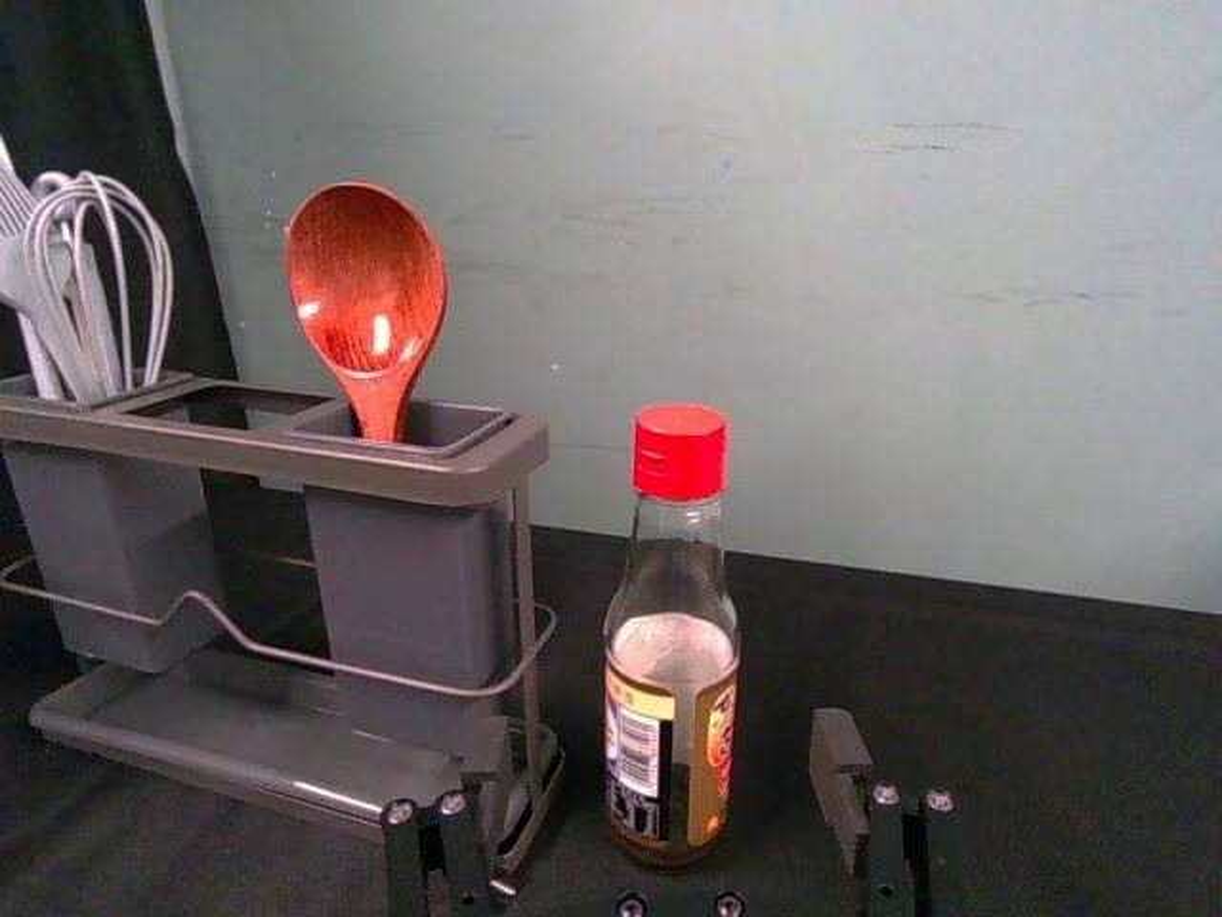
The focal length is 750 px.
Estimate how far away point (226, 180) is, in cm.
86.5
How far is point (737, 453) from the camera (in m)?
0.813
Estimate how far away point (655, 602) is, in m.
0.250
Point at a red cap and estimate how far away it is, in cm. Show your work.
Location: (680, 438)
Edge pixels: (677, 501), (682, 404)
Size in the image = sqrt((682 - 677)**2 + (501 - 404)**2) = 97 px
True size ~ 3.1 cm
Distance from the camera = focal length * true size / size in the image = 750 * 3.1 / 97 = 24.0 cm
